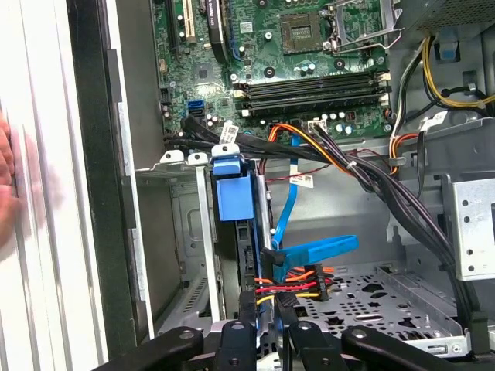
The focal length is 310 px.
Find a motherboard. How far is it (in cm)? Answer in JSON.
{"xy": [309, 47], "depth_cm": 32.5}
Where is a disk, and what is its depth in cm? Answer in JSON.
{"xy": [233, 196], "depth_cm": 19.2}
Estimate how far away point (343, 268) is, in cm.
34.7
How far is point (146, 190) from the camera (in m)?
0.26
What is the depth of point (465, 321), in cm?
20.0
